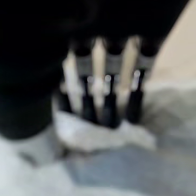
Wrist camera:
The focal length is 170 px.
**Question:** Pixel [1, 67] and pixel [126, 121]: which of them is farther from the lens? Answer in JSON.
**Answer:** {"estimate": "pixel [126, 121]"}

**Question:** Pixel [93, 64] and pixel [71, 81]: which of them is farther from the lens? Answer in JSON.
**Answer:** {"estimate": "pixel [71, 81]"}

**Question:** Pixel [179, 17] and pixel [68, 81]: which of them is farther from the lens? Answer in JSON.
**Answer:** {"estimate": "pixel [68, 81]"}

